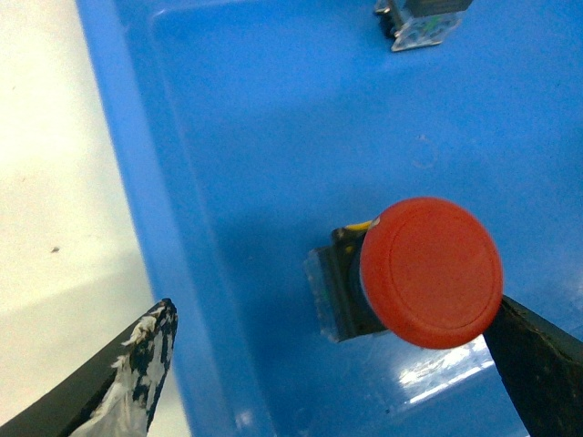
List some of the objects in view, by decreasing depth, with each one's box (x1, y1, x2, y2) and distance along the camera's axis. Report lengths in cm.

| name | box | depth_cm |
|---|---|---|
| blue plastic bin | [77, 0, 583, 437] | 17.3 |
| red push button | [360, 198, 503, 349] | 9.0 |
| black metal component | [484, 297, 583, 437] | 7.9 |
| black metal component | [0, 300, 178, 437] | 6.3 |

